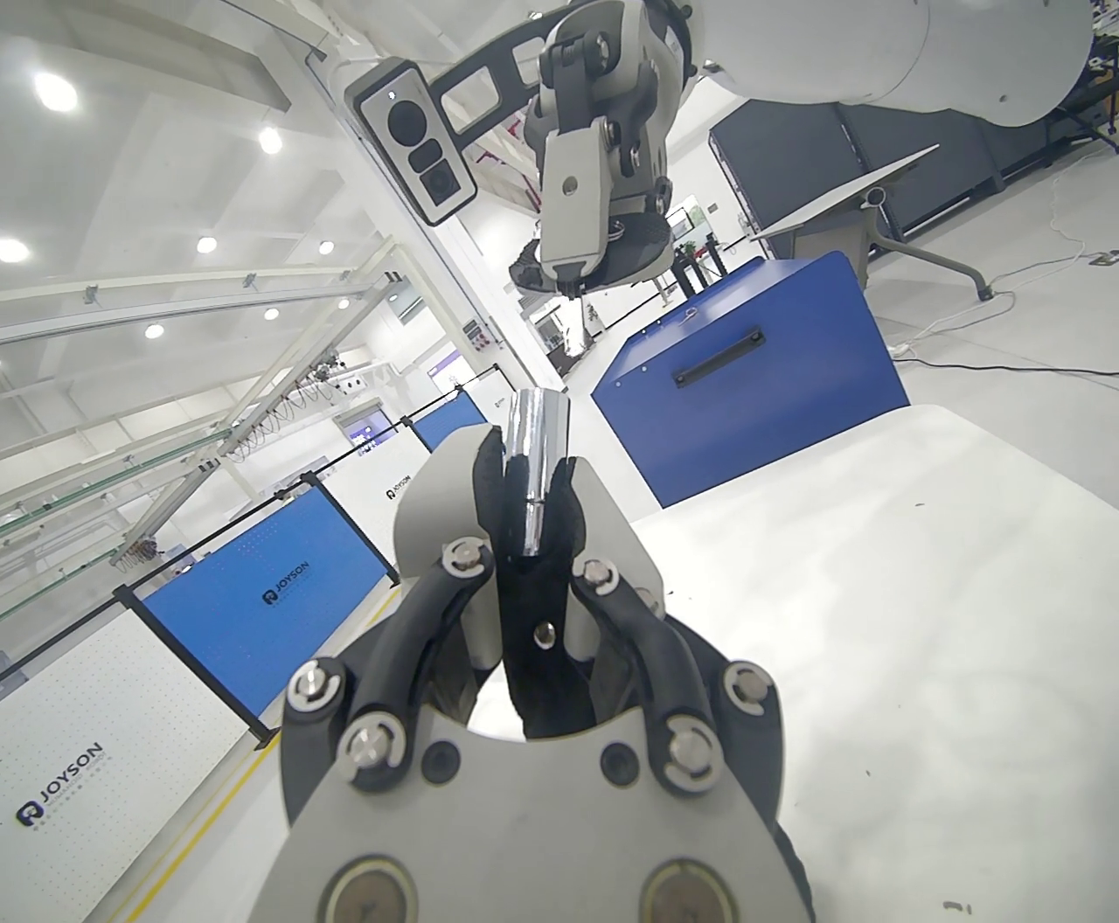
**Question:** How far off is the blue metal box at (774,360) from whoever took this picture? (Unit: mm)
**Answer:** 617

